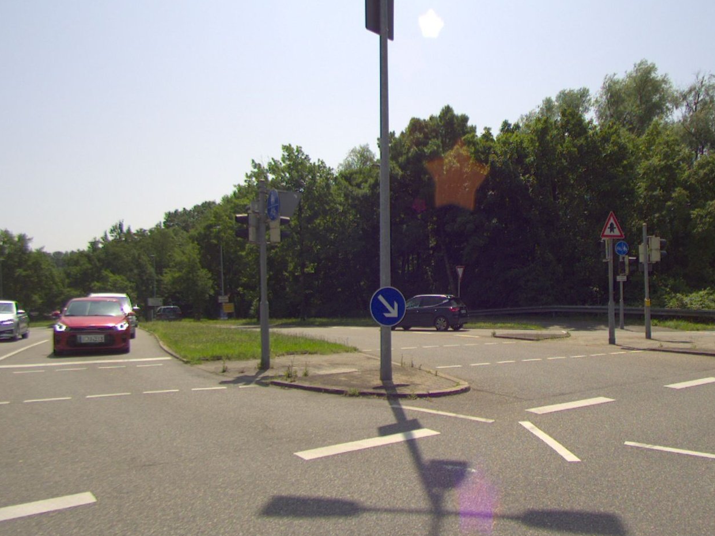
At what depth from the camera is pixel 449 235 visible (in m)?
37.6

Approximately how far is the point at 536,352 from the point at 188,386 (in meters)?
7.68

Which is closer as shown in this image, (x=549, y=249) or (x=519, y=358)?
(x=519, y=358)

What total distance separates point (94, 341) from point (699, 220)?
2801cm

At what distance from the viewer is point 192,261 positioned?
202ft

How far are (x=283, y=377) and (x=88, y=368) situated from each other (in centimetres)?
483

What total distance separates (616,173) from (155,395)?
28.4m

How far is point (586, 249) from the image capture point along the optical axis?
2937 centimetres

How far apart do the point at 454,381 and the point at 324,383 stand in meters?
1.95

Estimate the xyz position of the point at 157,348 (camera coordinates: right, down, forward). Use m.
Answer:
(-5.51, 2.18, 16.61)

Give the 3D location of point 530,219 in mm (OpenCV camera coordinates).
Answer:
(10585, -2884, 34055)

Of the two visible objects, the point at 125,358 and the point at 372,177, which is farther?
the point at 372,177

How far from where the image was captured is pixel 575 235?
29.9 m

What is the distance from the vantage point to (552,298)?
99.1 feet

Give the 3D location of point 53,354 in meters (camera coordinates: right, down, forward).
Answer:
(-7.54, 2.12, 15.29)

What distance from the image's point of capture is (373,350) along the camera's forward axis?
14.0 m

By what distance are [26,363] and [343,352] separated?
22.3ft

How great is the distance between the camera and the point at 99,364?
494 inches

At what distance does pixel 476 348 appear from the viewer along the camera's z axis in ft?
46.0

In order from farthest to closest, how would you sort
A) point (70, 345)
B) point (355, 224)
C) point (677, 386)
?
point (355, 224), point (70, 345), point (677, 386)

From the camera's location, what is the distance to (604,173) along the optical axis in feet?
101

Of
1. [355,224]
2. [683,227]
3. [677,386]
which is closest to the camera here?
[677,386]

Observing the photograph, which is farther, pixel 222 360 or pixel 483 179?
pixel 483 179
